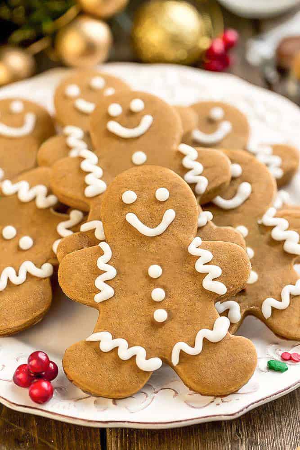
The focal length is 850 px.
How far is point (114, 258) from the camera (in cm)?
36.8
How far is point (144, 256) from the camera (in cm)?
36.9
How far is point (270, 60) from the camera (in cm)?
53.7
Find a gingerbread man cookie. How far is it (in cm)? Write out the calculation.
Position in the image: (155, 293)
Opposite edges: (139, 167), (191, 389)
Apparent size = sqrt((191 - 139)^2 + (389 - 167)^2) = 228 px
True size ≈ 9.7 cm
Distance = focal length * true size / apparent size = 850 * 9.7 / 228 = 36.2 cm
